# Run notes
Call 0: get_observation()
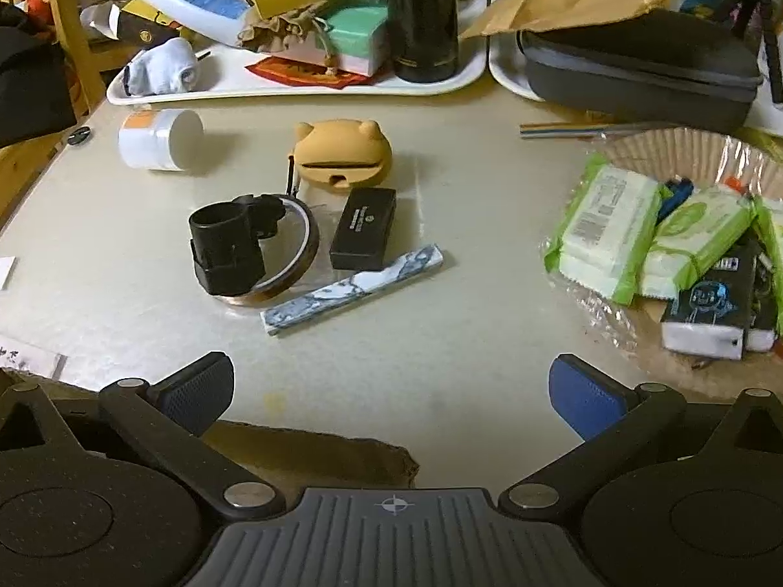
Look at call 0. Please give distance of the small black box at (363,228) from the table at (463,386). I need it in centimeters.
approx. 11.7 centimetres
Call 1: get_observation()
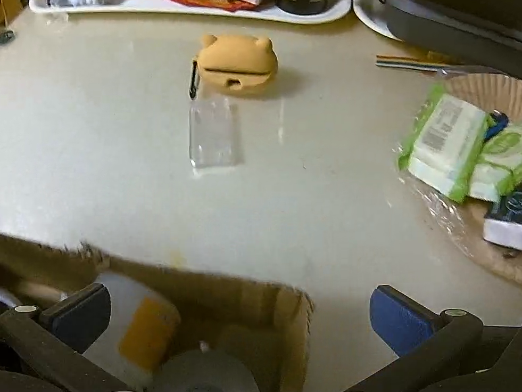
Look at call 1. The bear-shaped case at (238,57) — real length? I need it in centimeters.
approx. 7.0 centimetres
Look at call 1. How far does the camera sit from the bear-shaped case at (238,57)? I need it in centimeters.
approx. 31.8 centimetres
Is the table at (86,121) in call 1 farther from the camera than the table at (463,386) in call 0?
yes
